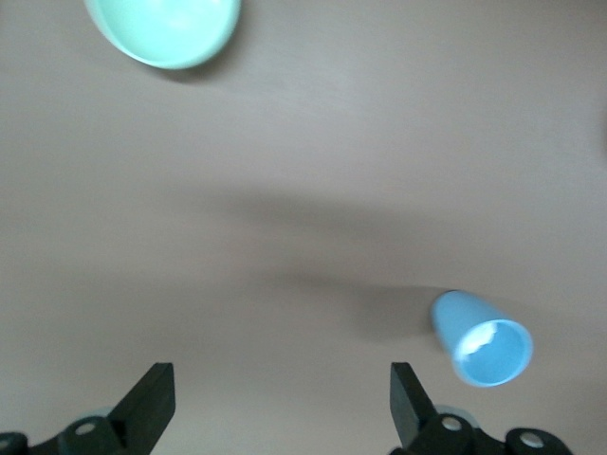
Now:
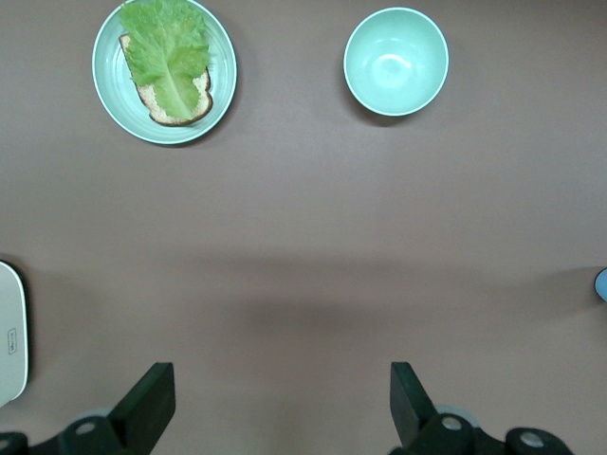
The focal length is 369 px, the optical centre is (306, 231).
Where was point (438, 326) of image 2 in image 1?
[246, 338]
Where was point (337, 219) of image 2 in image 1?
[120, 199]
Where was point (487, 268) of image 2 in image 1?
[307, 278]
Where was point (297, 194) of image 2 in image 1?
[67, 163]
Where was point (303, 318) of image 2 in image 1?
[83, 314]
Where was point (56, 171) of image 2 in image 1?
out of view
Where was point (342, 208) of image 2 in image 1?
[126, 186]
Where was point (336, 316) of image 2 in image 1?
[122, 315]
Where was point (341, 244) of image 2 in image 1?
[126, 230]
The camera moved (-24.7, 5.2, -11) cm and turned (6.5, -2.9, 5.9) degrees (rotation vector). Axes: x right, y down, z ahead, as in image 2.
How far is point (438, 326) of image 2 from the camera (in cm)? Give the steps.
Same point in image 1: (246, 338)
Lens distortion: small
Corrected for the turn = (246, 338) rotated by (-6.5, 2.9, -5.9) degrees = (277, 389)
Shift in x = 277 − 438 = -161 px
Pixels from centre = 277 − 306 = -29 px
Depth = (focal length × move right − pixels from centre × move ahead) / shift = (369 × (-24.7) − (-29) × (-11)) / (-161) = (-9114.3 − 319) / (-161) = -9433.3 / (-161) = 58.6 cm
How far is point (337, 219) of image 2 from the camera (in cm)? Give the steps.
Same point in image 1: (120, 199)
Lens distortion: small
Corrected for the turn = (120, 199) rotated by (-6.5, 2.9, -5.9) degrees = (143, 259)
Shift in x = 143 − 337 = -194 px
Pixels from centre = 143 − 306 = -163 px
Depth = (focal length × move right − pixels from centre × move ahead) / shift = (369 × (-24.7) − (-163) × (-11)) / (-194) = (-9114.3 − 1793) / (-194) = -10907.3 / (-194) = 56.2 cm
